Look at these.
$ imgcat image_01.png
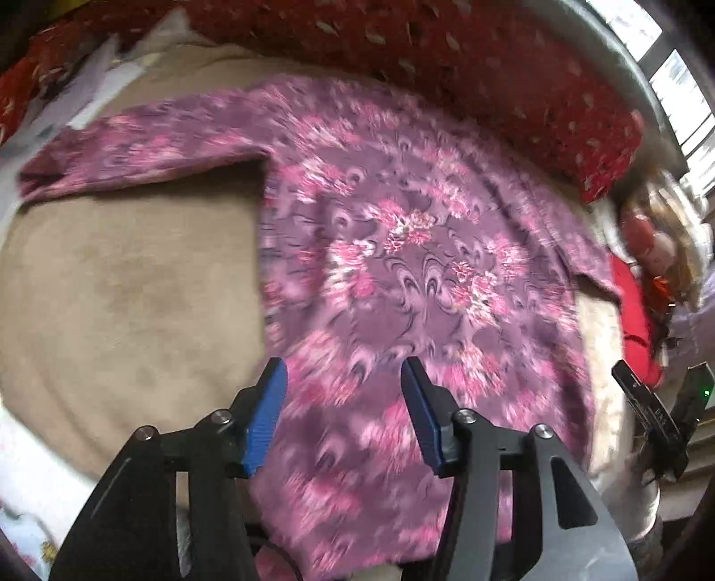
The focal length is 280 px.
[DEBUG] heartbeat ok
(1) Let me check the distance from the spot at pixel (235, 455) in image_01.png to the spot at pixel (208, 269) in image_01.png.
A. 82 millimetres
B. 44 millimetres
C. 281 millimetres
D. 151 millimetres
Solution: D. 151 millimetres
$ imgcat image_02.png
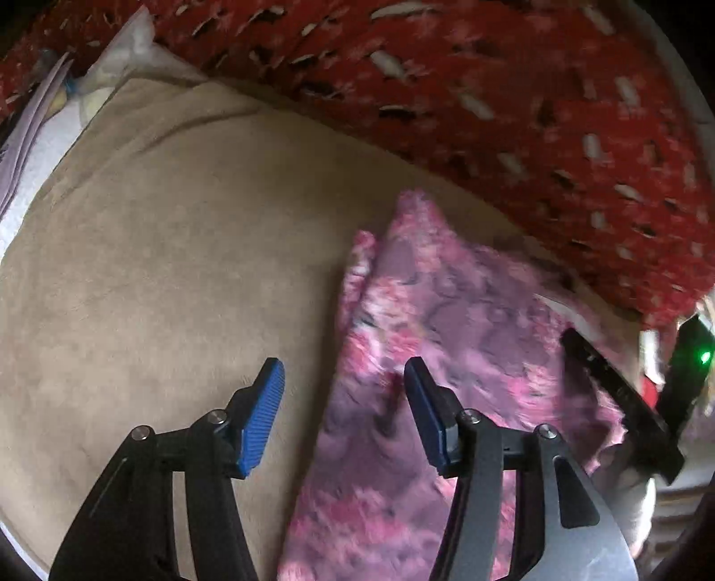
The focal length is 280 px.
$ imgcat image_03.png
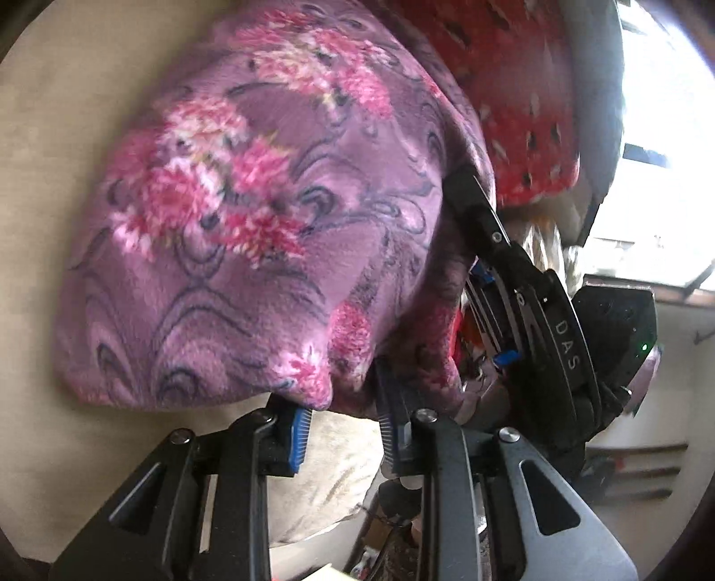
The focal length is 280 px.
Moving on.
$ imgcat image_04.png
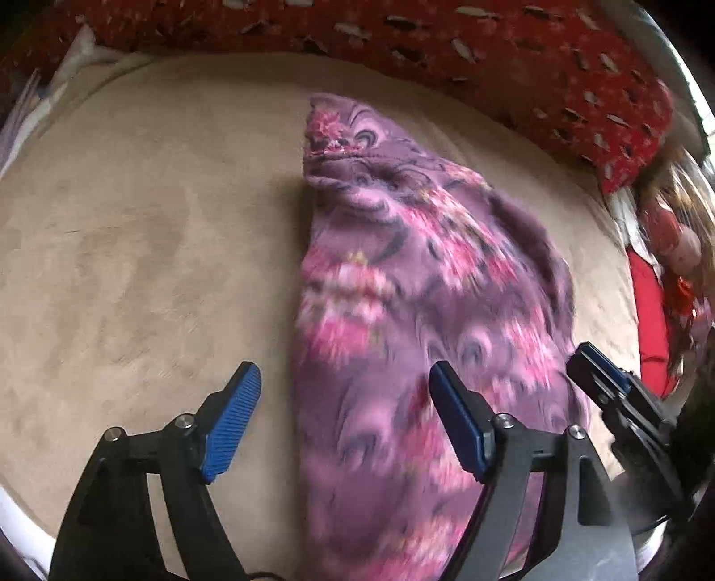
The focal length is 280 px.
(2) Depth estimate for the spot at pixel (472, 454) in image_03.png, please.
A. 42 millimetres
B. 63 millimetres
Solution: B. 63 millimetres
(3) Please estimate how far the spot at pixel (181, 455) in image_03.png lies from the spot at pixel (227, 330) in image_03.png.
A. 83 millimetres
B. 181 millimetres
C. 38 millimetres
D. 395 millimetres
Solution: C. 38 millimetres
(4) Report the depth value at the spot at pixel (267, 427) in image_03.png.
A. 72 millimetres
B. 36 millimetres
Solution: A. 72 millimetres
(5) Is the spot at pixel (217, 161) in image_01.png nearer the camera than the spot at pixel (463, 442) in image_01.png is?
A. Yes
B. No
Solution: B. No
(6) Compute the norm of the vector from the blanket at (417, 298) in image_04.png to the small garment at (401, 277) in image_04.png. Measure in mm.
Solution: 12 millimetres
